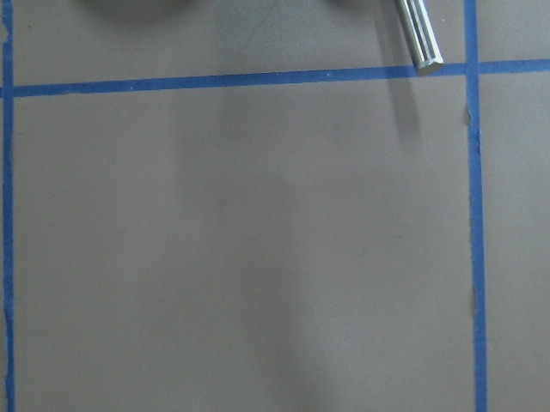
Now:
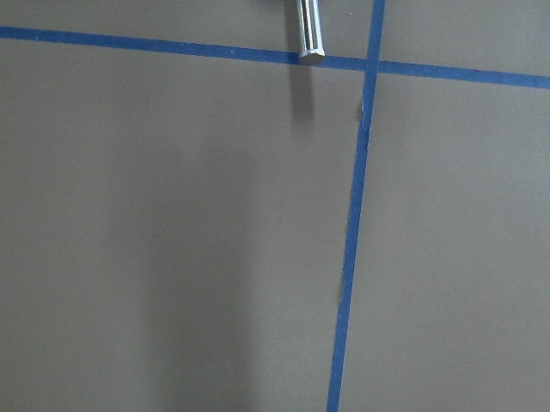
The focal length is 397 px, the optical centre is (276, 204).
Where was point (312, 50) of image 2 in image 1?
[430, 59]
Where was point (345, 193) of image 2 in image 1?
[463, 200]
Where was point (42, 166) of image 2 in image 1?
[151, 213]
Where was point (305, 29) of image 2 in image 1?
[418, 39]
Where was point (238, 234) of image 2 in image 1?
[358, 257]
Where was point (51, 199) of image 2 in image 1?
[163, 245]
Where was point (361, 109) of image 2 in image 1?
[467, 113]
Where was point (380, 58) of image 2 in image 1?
[479, 60]
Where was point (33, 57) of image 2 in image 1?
[130, 108]
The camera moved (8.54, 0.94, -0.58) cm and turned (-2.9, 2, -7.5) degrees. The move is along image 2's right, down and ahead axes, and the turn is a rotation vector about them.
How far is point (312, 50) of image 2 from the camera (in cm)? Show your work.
In image 1: (430, 59)
Lens distortion: small
Without the rotation = (430, 59) rotated by (2.9, -2, 7.5) degrees = (436, 59)
Parallax in x = 436 - 312 = 124 px
Pixels from centre = 436 - 276 = 160 px
Depth = (focal length * move right - pixels from centre * move ahead) / parallax = (397 * 8.54 - 160 * (-0.58)) / 124 = (3390.38 - (-92.8)) / 124 = 3483.18 / 124 = 28.1 cm
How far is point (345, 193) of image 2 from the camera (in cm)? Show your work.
In image 1: (463, 200)
Lens distortion: small
Without the rotation = (463, 200) rotated by (2.9, -2, 7.5) degrees = (447, 203)
Parallax in x = 447 - 345 = 102 px
Pixels from centre = 447 - 276 = 171 px
Depth = (focal length * move right - pixels from centre * move ahead) / parallax = (397 * 8.54 - 171 * (-0.58)) / 102 = (3390.38 - (-99.18)) / 102 = 3489.56 / 102 = 34.2 cm
